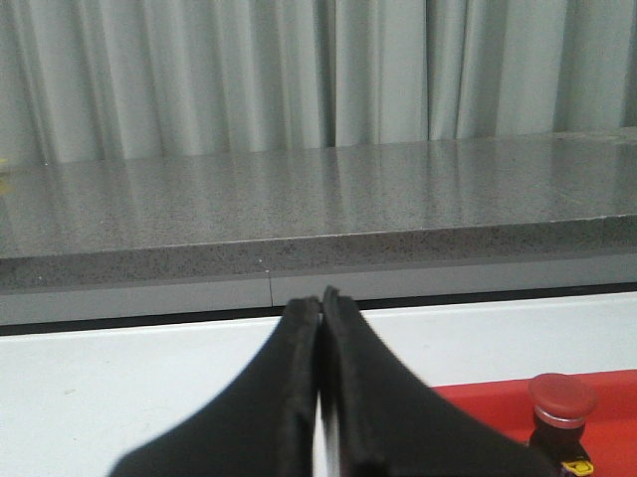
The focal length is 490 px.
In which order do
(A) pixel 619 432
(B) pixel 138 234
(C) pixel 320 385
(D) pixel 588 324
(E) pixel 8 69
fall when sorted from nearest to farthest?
(C) pixel 320 385 → (A) pixel 619 432 → (D) pixel 588 324 → (B) pixel 138 234 → (E) pixel 8 69

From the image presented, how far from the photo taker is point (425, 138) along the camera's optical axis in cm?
104.0

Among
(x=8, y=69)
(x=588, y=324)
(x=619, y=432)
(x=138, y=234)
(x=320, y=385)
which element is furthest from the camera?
(x=8, y=69)

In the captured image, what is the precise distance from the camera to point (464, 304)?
0.570 m

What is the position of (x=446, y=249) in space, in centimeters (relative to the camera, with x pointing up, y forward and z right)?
(-3.8, 55.2, 14.3)

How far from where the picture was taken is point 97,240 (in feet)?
1.889

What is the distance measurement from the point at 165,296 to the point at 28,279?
0.150 metres

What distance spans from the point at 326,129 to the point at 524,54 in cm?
42.0

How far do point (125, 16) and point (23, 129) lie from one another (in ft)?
1.073

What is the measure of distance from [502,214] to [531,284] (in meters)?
0.092

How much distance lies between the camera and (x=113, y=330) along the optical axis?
0.563 m

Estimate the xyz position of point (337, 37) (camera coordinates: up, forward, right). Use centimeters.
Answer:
(34.8, 95.1, 3.6)

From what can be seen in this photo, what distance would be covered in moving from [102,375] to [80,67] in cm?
74.9

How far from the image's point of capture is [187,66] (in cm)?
98.1

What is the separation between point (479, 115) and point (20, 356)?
0.905 meters

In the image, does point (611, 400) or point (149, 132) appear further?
point (149, 132)

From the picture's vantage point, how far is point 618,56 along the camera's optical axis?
0.959m

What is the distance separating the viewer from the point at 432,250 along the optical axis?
21.72 inches

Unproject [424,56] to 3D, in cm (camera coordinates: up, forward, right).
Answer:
(32.1, 98.2, 21.1)

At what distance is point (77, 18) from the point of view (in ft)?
3.248

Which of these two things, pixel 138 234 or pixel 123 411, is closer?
pixel 123 411

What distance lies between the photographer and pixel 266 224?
59.8 cm

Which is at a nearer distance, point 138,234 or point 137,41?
point 138,234
